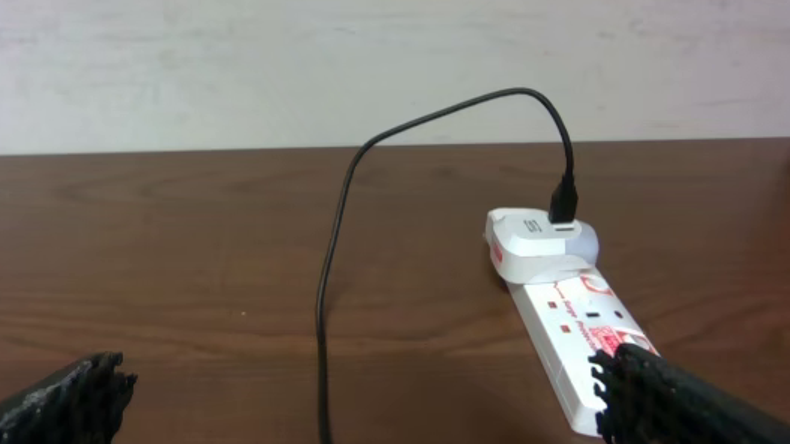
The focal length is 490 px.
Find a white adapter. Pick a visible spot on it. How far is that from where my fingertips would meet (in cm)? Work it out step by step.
Where the fingertips would meet: pixel (349, 397), depth ≈ 9.5 cm
White adapter: pixel (576, 318), depth ≈ 29.9 cm
Ahead = object depth - fingertip depth = 29.9 - 9.5 = 20.4 cm
Right of the fingertips ≈ 13.9 cm
Down from the fingertips ≈ 2.7 cm
Straight-line distance = sqrt(ahead^2 + right^2 + down^2) = sqrt(20.4^2 + 13.9^2 + 2.7^2) = 24.8 cm
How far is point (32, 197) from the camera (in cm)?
53.7
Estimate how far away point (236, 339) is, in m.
0.334
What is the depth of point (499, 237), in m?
0.337
